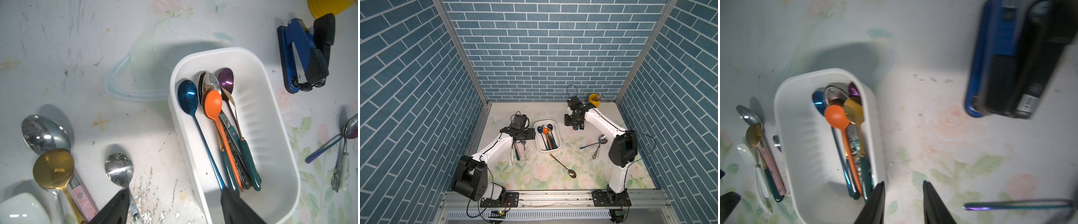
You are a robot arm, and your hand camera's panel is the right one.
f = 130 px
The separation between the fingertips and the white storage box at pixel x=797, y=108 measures 243 mm.
